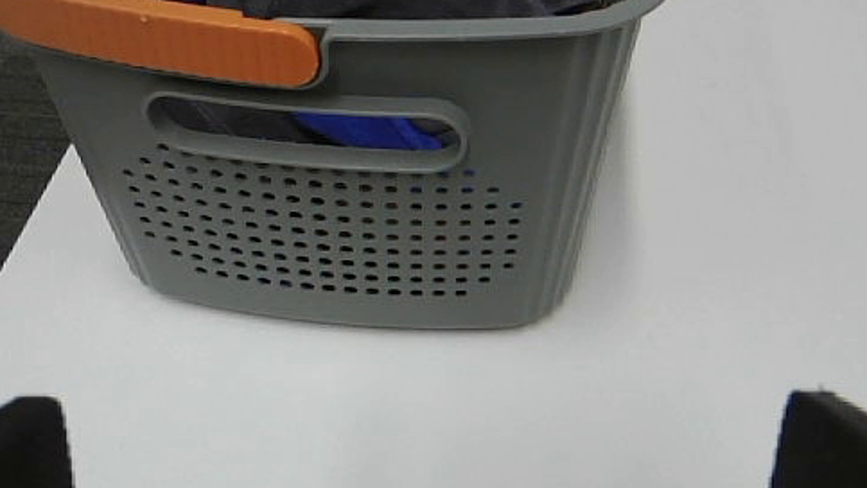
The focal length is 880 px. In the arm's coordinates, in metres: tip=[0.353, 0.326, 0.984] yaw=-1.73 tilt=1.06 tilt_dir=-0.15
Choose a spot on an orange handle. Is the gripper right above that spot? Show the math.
Orange handle: pixel (139, 22)
Spot straight below the gripper: below the image
Error right in the image: about -0.093 m
Error up in the image: about 0.188 m
Image right, in the arm's axes = (cos(yaw), sin(yaw)) = (cos(-1.73), sin(-1.73)) = (-0.159, -0.987)
Image up, in the arm's axes = (-sin(yaw), cos(yaw)) = (0.987, -0.159)
Move = error right * image right + error up * image up = -0.093 * (-0.159, -0.987) + 0.188 * (0.987, -0.159) = (0.200, 0.062) m
New position = tip + move = (0.353, 0.326) + (0.200, 0.062) = (0.553, 0.388) m
Distance to move = sqrt(0.200^2 + 0.062^2) = 0.209 m
Lined up (within 0.02 m)? 0.209 >= 0.02, so no
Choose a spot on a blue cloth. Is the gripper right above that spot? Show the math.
Blue cloth: pixel (372, 130)
Spot straight below the gripper: below the image
Error right in the image: about -0.024 m
Error up in the image: about 0.273 m
Image right, in the arm's axes = (cos(yaw), sin(yaw)) = (cos(-1.73), sin(-1.73)) = (-0.159, -0.987)
Image up, in the arm's axes = (-sin(yaw), cos(yaw)) = (0.987, -0.159)
Move = error right * image right + error up * image up = -0.024 * (-0.159, -0.987) + 0.273 * (0.987, -0.159) = (0.273, -0.020) m
New position = tip + move = (0.353, 0.326) + (0.273, -0.020) = (0.626, 0.306) m
Distance to move = sqrt(0.273^2 + (-0.020)^2) = 0.274 m
Lined up (within 0.02 m)? 0.274 >= 0.02, so no
